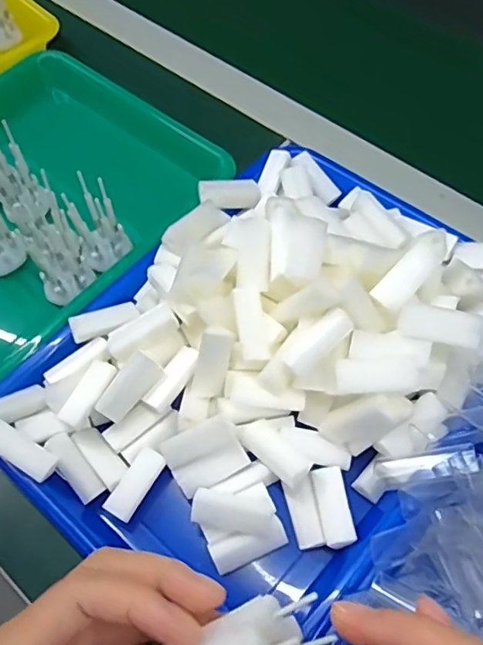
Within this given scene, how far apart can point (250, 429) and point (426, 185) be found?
46.1 centimetres

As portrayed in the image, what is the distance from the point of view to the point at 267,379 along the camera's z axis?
33.1cm

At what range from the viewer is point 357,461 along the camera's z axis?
332 mm

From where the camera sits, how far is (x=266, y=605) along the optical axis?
0.661ft

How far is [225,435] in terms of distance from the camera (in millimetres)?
327

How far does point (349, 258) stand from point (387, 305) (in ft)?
0.122

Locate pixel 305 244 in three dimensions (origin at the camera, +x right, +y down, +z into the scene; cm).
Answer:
(3.9, -4.7, 34.4)

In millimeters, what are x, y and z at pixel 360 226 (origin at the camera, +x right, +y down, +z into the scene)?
(81, -64, 383)

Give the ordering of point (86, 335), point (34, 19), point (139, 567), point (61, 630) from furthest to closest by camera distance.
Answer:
point (34, 19) → point (86, 335) → point (139, 567) → point (61, 630)

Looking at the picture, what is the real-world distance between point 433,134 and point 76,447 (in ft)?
3.788

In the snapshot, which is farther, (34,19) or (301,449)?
(34,19)

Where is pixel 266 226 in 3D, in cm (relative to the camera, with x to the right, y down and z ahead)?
(1.6, -6.1, 36.2)

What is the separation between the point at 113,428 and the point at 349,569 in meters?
0.167

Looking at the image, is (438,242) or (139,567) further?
(438,242)

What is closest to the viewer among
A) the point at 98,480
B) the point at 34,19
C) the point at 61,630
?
the point at 61,630

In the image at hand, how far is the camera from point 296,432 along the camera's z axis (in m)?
0.341

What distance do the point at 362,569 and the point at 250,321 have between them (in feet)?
0.520

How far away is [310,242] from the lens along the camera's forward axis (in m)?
0.345

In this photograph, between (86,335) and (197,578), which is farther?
(86,335)

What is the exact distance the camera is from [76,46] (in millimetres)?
553

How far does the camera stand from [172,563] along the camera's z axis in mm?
221

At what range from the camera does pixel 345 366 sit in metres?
0.311

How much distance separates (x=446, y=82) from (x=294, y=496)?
1131 millimetres
